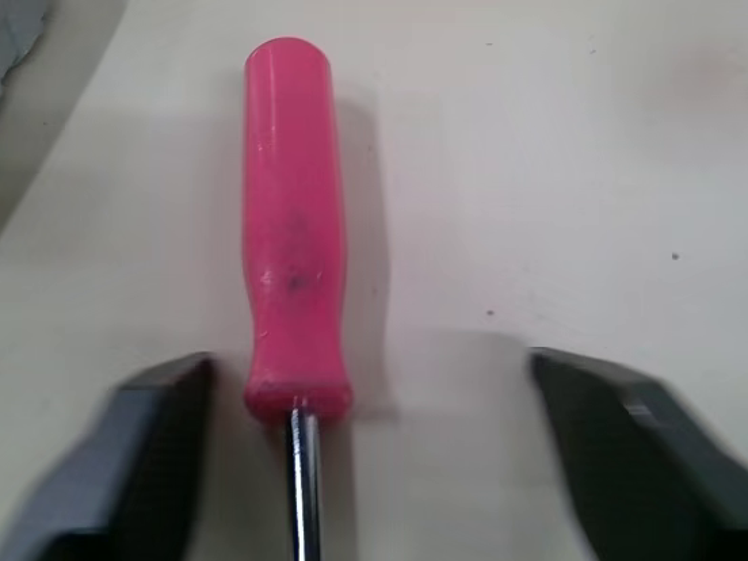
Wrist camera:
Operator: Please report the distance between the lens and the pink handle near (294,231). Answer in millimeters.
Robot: Roughly 97 mm from the viewpoint.
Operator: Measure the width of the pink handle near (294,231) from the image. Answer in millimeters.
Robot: Best guess: 19 mm.
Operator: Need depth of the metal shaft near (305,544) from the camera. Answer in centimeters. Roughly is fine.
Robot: That's 8 cm.
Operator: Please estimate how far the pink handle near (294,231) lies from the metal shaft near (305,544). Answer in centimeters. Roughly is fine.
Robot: roughly 5 cm
